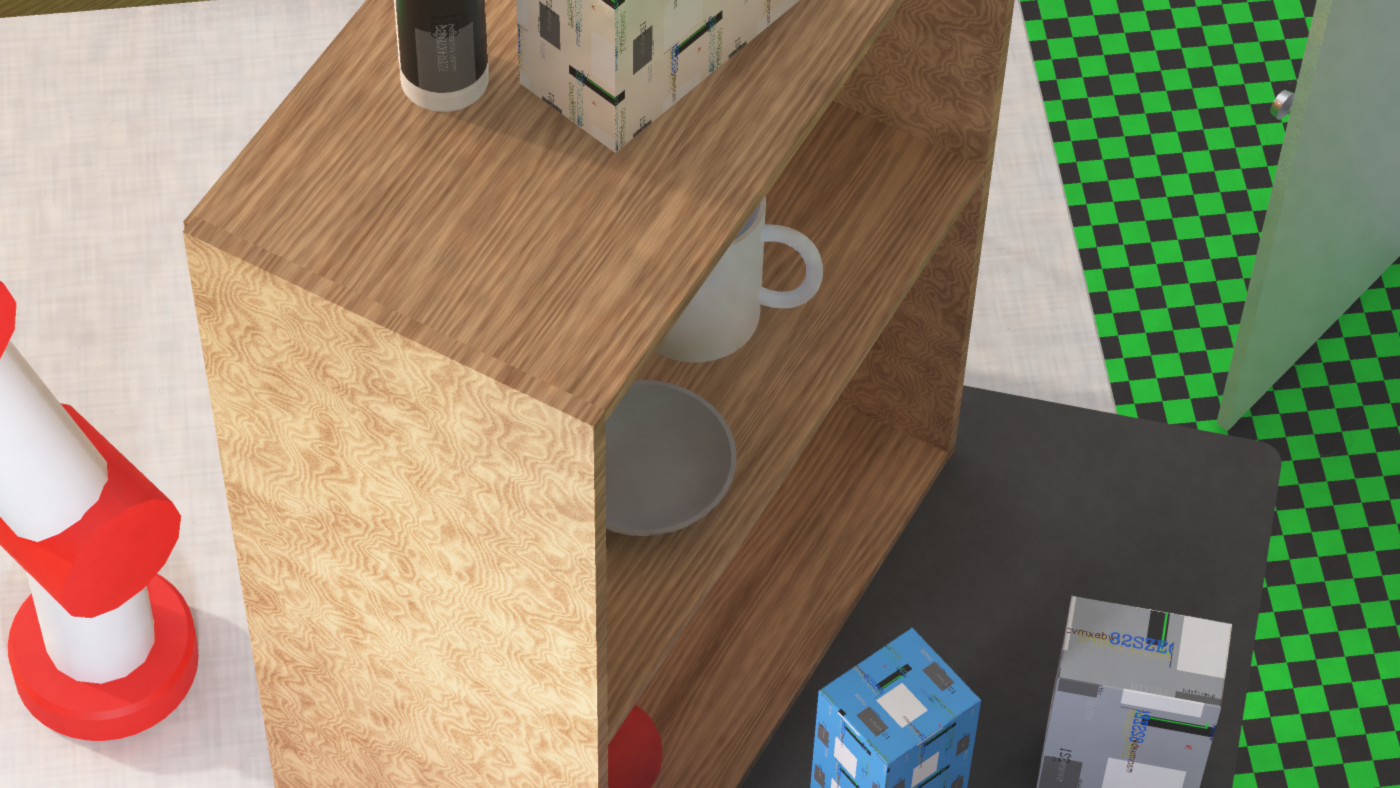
(1) Give the depth of the bowl near [664, 459] relative to the camera. Round it. Say it as you would aloud.
Solution: Two hundred seven centimetres
(2) quick q: the box near [1133, 698] under 300 centimetres from the cam?
Solution: Yes
(3) For this image, is the surface at [865, 363] less than 400 centimetres away from the camera?
Solution: Yes
